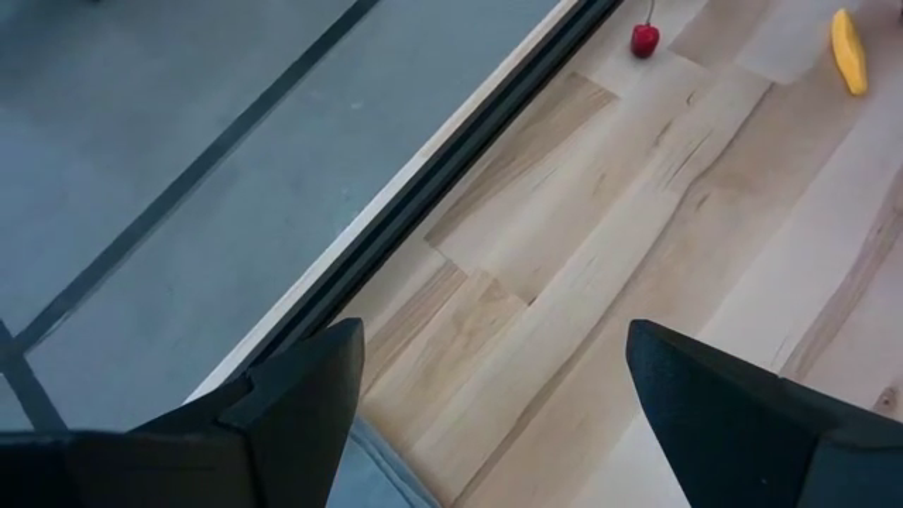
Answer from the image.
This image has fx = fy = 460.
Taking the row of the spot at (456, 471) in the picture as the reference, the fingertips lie above it.
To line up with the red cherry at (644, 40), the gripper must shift right.
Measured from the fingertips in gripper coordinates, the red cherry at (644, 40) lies 13 centimetres right, 9 centimetres up and 27 centimetres forward.
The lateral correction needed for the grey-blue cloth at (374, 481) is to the left.
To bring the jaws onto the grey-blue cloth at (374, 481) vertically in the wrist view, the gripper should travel 15 centimetres down.
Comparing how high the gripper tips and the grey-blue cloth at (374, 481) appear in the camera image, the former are higher.
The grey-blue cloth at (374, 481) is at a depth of 26 centimetres.
